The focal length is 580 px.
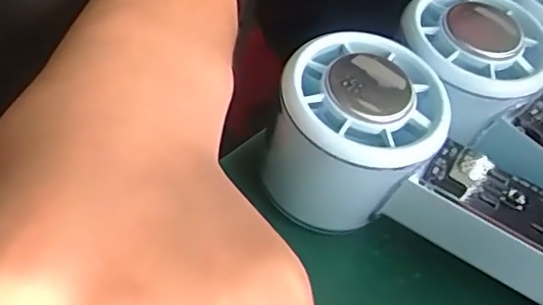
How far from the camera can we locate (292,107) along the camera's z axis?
0.643ft

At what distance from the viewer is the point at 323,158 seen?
195mm

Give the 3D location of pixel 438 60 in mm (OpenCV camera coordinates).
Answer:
(60, -34, 221)

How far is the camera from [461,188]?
208mm

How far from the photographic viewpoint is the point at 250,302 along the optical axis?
0.394 feet

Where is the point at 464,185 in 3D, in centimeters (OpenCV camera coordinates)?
(6.4, 1.1, 20.8)

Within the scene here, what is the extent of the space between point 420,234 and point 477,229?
0.022 meters

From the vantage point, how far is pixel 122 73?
0.527ft

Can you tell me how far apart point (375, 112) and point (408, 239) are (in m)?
0.062

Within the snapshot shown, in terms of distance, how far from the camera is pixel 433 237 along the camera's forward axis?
0.226 meters

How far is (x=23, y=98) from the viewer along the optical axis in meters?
0.157

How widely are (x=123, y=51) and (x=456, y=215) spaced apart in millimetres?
126

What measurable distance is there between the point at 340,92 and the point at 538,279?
0.313 feet

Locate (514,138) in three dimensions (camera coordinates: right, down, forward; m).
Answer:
(0.094, -0.005, 0.241)

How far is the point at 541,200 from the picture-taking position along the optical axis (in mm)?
215

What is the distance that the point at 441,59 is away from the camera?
22.1 centimetres

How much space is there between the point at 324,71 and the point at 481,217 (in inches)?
2.85
